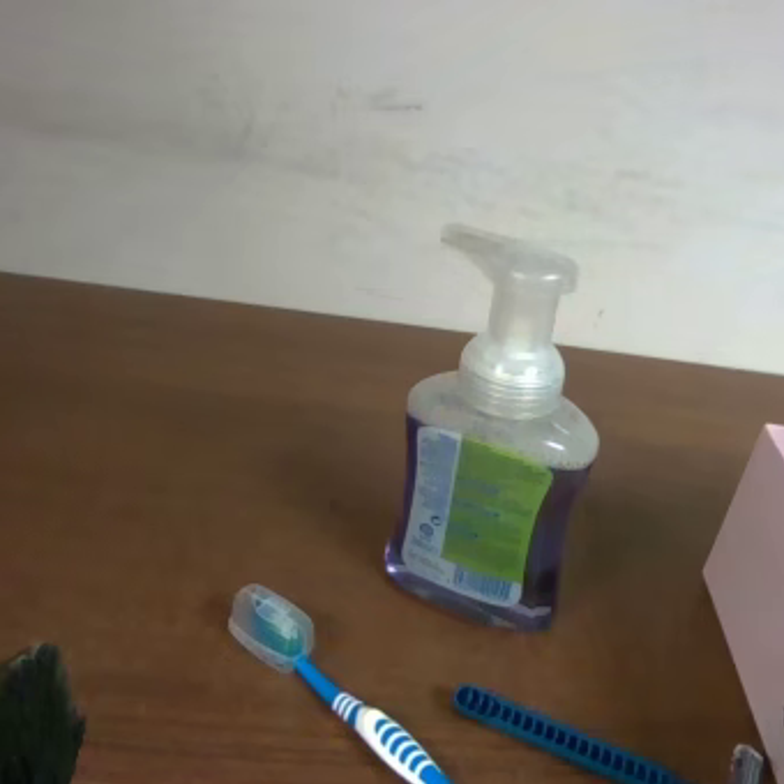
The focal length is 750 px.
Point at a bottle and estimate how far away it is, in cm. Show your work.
Position in the image: (503, 441)
Opposite edges: (408, 411), (595, 450)
Apparent span = sqrt((595 - 408)**2 + (450 - 411)**2) = 191 px
Real span ~ 7.6 cm
Depth = focal length * real span / apparent span = 750 * 7.6 / 191 = 29.8 cm
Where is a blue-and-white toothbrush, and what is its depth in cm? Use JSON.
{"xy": [268, 621], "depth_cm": 30.1}
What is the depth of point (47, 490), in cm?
38.2
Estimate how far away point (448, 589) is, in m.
0.339
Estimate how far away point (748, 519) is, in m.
0.346
